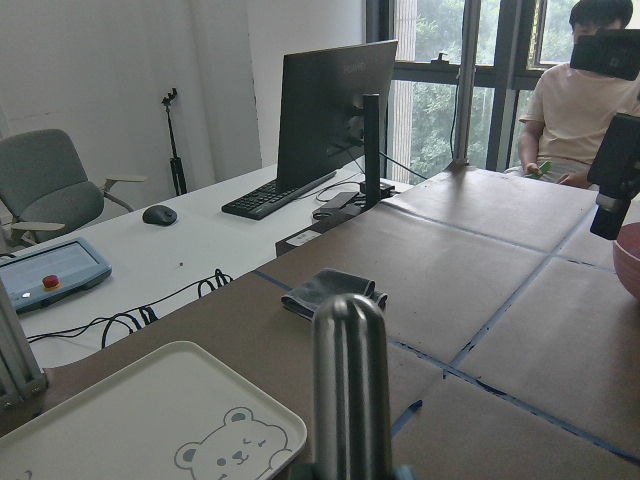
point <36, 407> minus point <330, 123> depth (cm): -62
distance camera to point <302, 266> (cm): 84
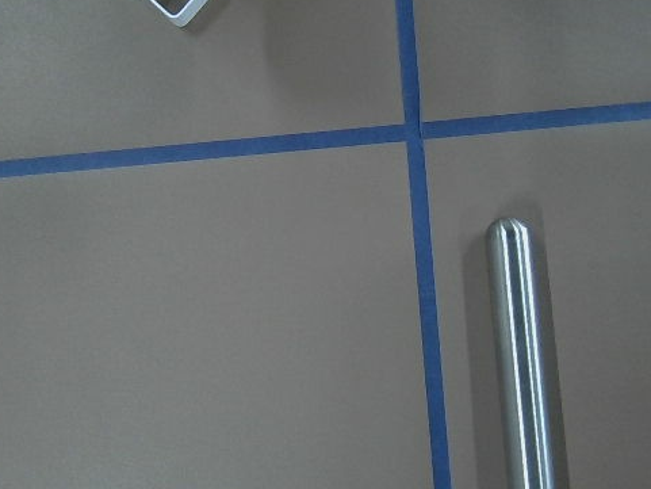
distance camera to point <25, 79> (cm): 37
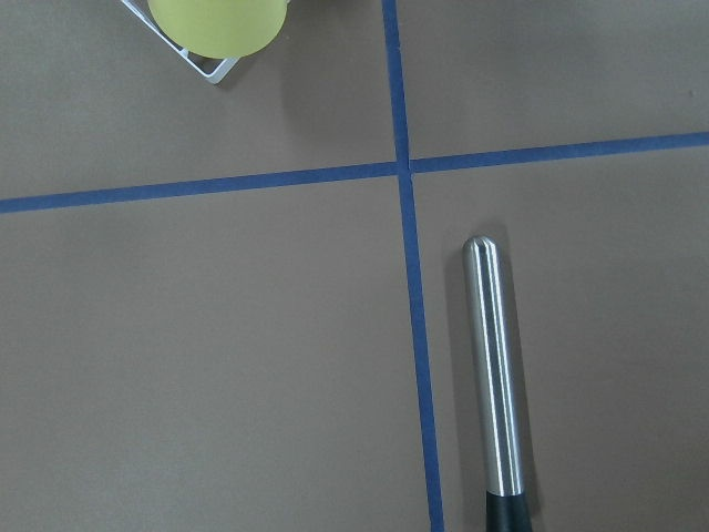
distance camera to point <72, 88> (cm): 37
